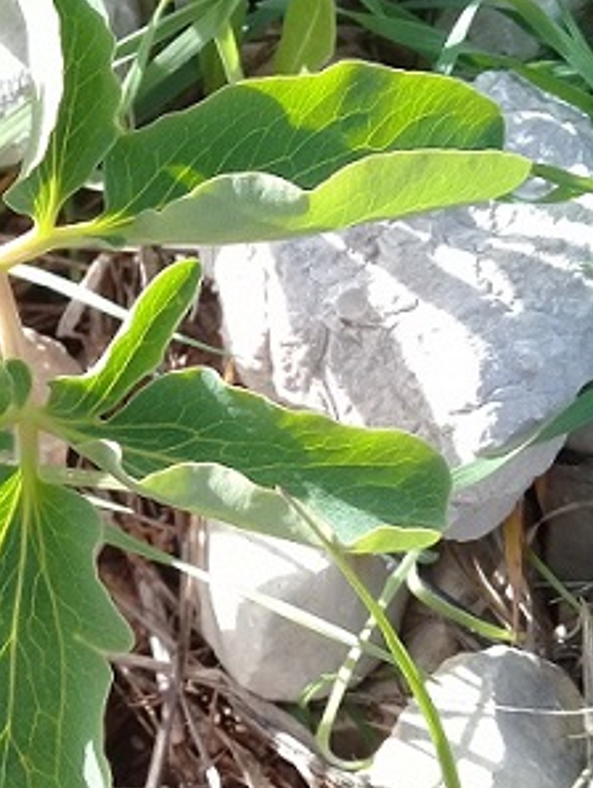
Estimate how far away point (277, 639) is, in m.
0.319
